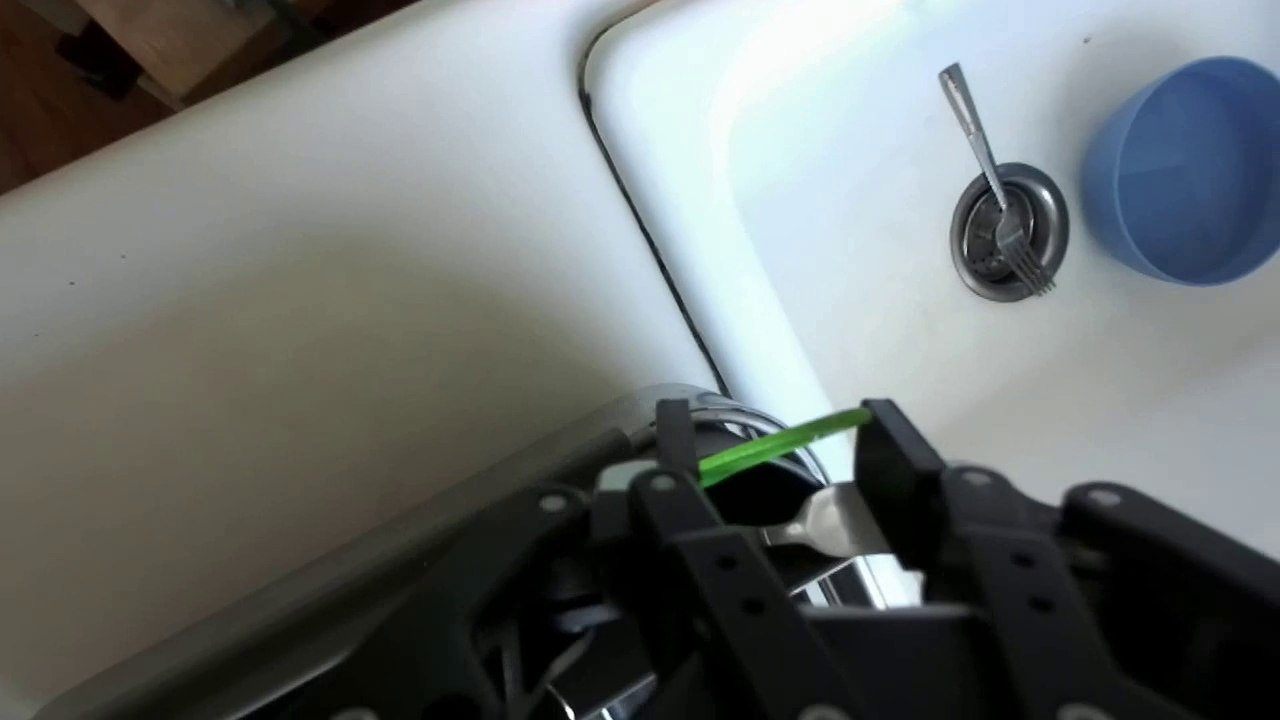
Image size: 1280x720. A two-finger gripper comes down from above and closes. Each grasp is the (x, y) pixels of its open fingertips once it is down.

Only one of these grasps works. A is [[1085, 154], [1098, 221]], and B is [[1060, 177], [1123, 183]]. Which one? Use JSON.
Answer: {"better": "B", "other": "too_narrow"}

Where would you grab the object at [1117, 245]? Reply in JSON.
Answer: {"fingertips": [[1059, 192], [1123, 191]]}

